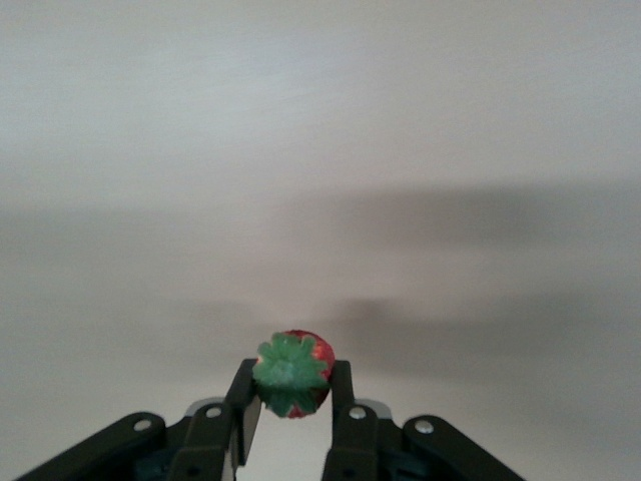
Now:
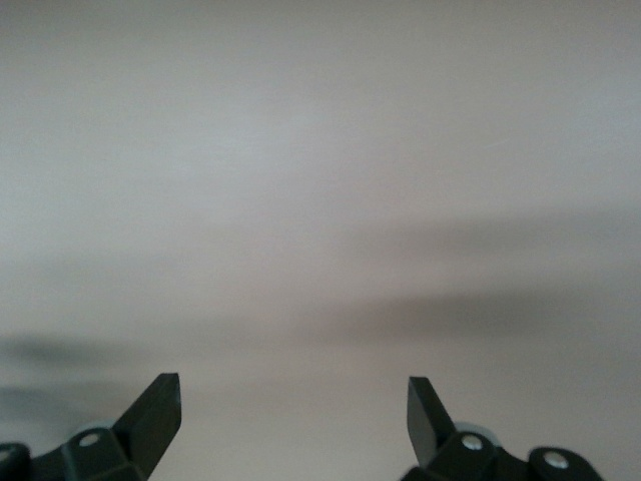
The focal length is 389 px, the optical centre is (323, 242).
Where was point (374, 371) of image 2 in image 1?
[299, 318]
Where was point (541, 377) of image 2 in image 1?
[583, 336]
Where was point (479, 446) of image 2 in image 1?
on the gripper
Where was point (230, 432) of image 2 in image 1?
[73, 409]
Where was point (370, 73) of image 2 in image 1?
out of view
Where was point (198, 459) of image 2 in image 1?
[27, 449]
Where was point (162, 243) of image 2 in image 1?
out of view
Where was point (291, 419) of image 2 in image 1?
[167, 392]
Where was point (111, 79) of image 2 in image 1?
out of view
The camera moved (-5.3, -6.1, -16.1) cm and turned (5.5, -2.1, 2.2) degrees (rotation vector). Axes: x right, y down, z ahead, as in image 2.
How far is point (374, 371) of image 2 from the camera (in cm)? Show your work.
Same point in image 1: (299, 318)
Lens distortion: small
Without the rotation = (299, 318) rotated by (-5.5, 2.1, -2.2) degrees = (317, 358)
Disparity in x = 317 - 374 = -57 px
Pixels from centre = 317 - 323 = -6 px
Depth = (focal length * move right - pixels from centre * move ahead) / disparity = (389 * (-5.3) - (-6) * (-16.1)) / (-57) = (-2061.7 - 96.6) / (-57) = -2158.3 / (-57) = 37.9 cm
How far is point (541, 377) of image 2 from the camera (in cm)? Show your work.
Same point in image 1: (583, 336)
Lens distortion: small
Without the rotation = (583, 336) rotated by (-5.5, 2.1, -2.2) degrees = (616, 369)
Disparity in x = 616 - 541 = 75 px
Pixels from centre = 616 - 323 = 293 px
Depth = (focal length * move right - pixels from centre * move ahead) / disparity = (389 * (-5.3) - 293 * (-16.1)) / 75 = (-2061.7 - (-4717.3)) / 75 = 2655.6 / 75 = 35.4 cm
